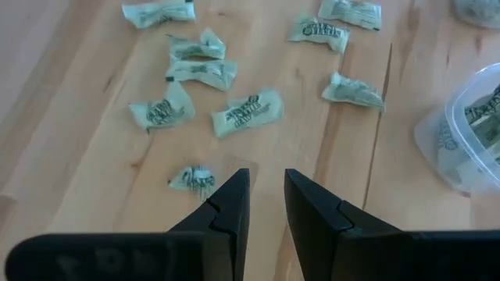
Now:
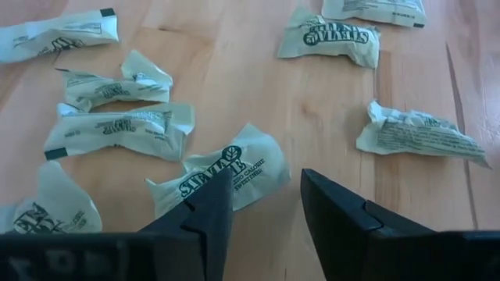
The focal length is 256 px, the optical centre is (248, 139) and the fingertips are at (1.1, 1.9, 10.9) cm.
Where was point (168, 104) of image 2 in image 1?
[223, 60]
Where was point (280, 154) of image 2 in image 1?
[279, 101]
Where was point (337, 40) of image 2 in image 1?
[321, 34]
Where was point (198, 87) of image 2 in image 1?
[239, 53]
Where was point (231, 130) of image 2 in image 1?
[255, 81]
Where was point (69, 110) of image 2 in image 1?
[175, 57]
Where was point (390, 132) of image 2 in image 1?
[340, 90]
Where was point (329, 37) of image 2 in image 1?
[317, 32]
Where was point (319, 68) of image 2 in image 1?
[310, 49]
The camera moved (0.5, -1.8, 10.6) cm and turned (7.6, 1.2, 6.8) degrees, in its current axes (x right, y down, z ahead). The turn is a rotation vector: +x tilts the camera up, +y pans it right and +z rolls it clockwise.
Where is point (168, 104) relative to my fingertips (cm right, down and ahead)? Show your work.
In image 1: (223, 60)
Lens distortion: small
With the camera's turn undone = (223, 60) rotated by (-7.6, -1.2, -6.8) degrees = (211, 99)
Parallax in x = 211 - 168 = 43 px
Pixels from centre = 211 - 248 = -37 px
Depth = (focal length * move right - pixels from centre * move ahead) / parallax = (256 * 0.5 - (-37) * 10.6) / 43 = (128 - (-392.2)) / 43 = 520.2 / 43 = 12.1 cm
Right of the camera = (x - centre x) * depth / focal length = (168 - 248) * 12.1 / 256 = -3.8 cm
Down from the camera = (y - centre y) * depth / focal length = (104 - 139) * 12.1 / 256 = -1.7 cm
From the fingertips = (right, down, depth) - fingertips = (-3.8, -1.7, 12.1) - (1.1, 1.9, 10.9) = (-4.9, -3.6, 1.2) cm
Between the fingers? no
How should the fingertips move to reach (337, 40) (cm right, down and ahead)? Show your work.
In image 1: (321, 34)
Lens distortion: small
With the camera's turn undone = (321, 34) rotated by (-7.6, -1.2, -6.8) degrees = (302, 65)
Parallax in x = 302 - 337 = -35 px
Pixels from centre = 302 - 248 = 54 px
Depth = (focal length * move right - pixels from centre * move ahead) / parallax = (256 * 0.5 - 54 * 10.6) / (-35) = (128 - 572.4) / (-35) = -444.4 / (-35) = 12.7 cm
Right of the camera = (x - centre x) * depth / focal length = (337 - 248) * 12.7 / 256 = 4.4 cm
Down from the camera = (y - centre y) * depth / focal length = (40 - 139) * 12.7 / 256 = -4.9 cm
From the fingertips = (right, down, depth) - fingertips = (4.4, -4.9, 12.7) - (1.1, 1.9, 10.9) = (3.3, -6.8, 1.8) cm
Between the fingers? no
